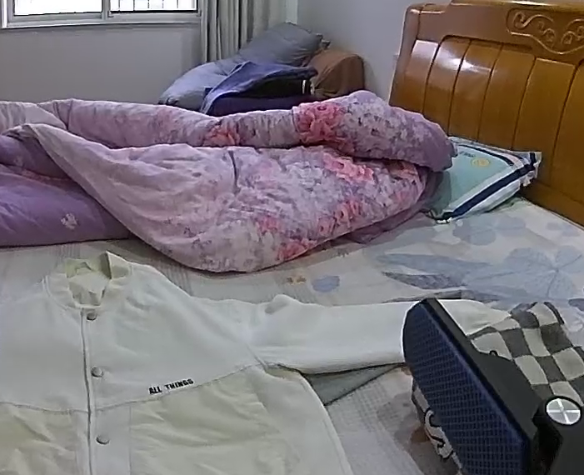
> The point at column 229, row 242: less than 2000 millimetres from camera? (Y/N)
Y.
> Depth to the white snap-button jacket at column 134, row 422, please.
60 centimetres.
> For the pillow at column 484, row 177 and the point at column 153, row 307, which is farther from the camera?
The pillow at column 484, row 177.
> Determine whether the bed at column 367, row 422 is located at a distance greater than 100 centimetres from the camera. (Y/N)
N.
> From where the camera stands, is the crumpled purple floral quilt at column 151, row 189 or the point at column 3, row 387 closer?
The point at column 3, row 387.
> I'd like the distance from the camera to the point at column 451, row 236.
125 centimetres.
